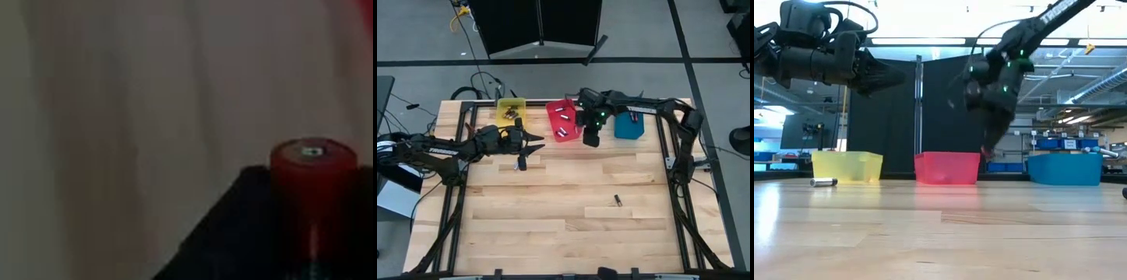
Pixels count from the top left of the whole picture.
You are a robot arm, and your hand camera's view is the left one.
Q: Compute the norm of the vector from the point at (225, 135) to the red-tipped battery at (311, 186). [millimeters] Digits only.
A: 88
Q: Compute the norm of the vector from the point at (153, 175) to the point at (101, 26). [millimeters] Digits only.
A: 46
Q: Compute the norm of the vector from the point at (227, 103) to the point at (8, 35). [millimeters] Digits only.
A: 69
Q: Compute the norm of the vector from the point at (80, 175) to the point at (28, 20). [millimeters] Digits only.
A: 49
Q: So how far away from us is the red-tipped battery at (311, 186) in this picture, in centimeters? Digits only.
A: 9.3
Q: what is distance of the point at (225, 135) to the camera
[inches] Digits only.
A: 7.1
